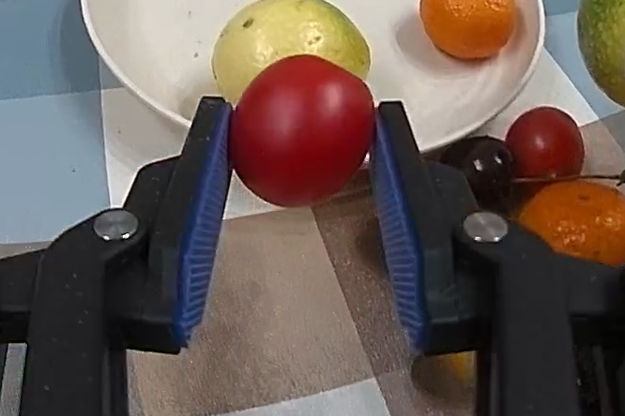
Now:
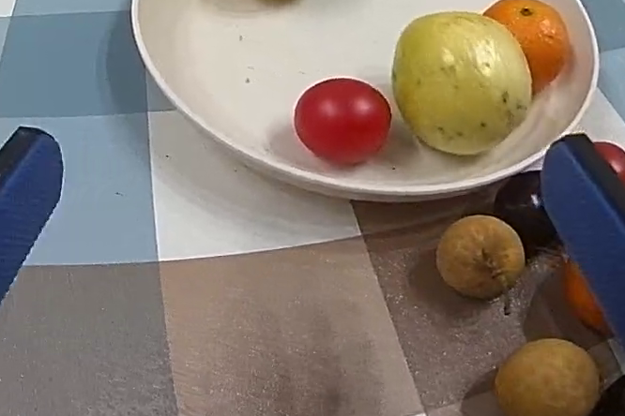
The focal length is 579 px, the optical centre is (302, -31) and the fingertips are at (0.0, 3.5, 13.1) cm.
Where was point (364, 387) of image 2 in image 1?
[314, 353]
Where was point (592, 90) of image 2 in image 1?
[538, 56]
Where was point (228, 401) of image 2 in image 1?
[183, 369]
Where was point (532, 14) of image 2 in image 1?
out of view
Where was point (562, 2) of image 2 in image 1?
out of view
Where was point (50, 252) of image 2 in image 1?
[10, 230]
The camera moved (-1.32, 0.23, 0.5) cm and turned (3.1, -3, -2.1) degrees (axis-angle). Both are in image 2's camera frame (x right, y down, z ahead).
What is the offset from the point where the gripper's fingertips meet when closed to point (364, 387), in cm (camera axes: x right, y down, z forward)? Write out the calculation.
In image 1: (314, 353)
Lens distortion: too large to triangulate
Estimated depth ≈ 15.8 cm
Right of the camera ≈ 2.1 cm
Down from the camera ≈ 14.3 cm
From the fingertips = (right, down, depth) − fingertips = (2.1, 14.3, 15.8) − (0.0, 3.5, 13.1) = (2.1, 10.8, 2.7) cm
Is that point where the fingertips would close? no
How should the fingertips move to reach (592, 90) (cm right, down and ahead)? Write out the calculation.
In image 1: (538, 56)
Lens distortion: too large to triangulate
Estimated depth ≈ 24.0 cm
Right of the camera ≈ 13.5 cm
Down from the camera ≈ 5.6 cm
From the fingertips = (right, down, depth) − fingertips = (13.5, 5.6, 24.0) − (0.0, 3.5, 13.1) = (13.5, 2.1, 10.9) cm
Is that point where the fingertips would close? no
